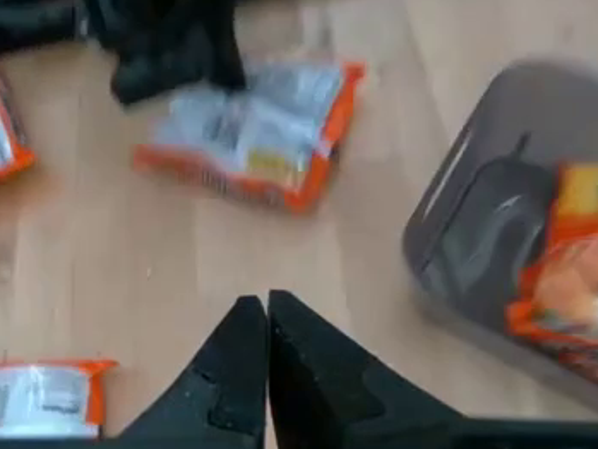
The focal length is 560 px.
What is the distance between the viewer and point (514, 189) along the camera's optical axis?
36.2 centimetres

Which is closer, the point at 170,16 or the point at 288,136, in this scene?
the point at 170,16

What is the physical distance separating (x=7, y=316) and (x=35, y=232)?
65 mm

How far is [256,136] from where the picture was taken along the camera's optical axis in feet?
1.247

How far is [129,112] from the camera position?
0.420 m

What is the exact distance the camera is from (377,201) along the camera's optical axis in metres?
0.369

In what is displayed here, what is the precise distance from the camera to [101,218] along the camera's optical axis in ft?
1.266

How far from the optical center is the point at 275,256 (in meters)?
0.361

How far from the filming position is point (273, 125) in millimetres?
382

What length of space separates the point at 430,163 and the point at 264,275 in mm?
128

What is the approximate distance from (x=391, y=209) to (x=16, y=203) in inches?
10.88

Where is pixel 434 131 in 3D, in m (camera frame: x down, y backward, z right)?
(-0.061, -0.385, 0.086)

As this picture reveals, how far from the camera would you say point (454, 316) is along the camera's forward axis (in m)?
0.328

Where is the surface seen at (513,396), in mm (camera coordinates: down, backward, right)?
(92, -317, 112)

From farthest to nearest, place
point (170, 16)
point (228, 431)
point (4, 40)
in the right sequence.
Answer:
point (4, 40)
point (170, 16)
point (228, 431)

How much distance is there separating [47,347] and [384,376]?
33.5cm

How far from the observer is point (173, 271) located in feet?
1.194

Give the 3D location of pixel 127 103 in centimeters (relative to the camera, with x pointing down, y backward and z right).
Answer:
(-6.7, -29.6, -9.4)

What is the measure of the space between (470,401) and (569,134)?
0.563ft

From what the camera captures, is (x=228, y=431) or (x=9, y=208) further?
(x=9, y=208)

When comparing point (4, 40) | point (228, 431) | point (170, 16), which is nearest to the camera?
point (228, 431)

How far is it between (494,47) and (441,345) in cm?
20.9

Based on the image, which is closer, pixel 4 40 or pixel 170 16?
pixel 170 16
